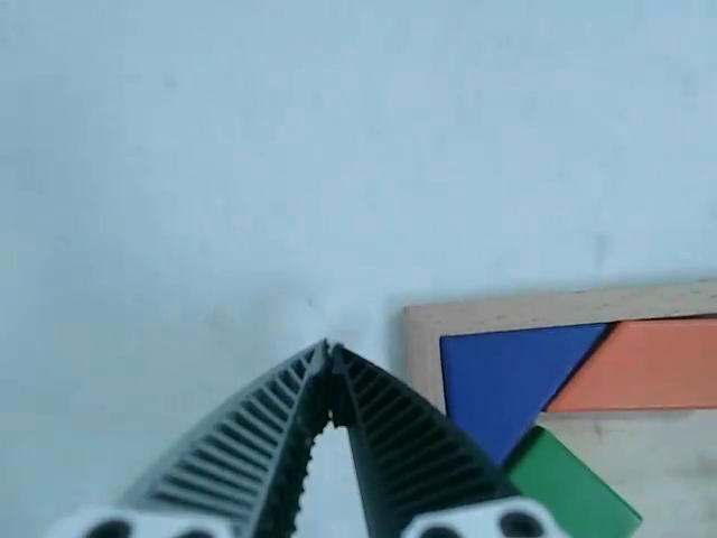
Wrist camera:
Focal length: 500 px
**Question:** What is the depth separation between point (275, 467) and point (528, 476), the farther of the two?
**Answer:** 5.9 cm

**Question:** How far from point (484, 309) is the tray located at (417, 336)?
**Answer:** 2.2 cm

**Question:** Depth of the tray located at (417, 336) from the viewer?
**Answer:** 15.8 cm

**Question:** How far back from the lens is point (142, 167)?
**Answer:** 17.1 cm

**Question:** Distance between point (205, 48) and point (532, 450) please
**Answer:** 16.6 cm

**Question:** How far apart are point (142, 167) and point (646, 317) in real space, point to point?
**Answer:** 16.7 cm

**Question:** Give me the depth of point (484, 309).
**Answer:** 15.8 cm

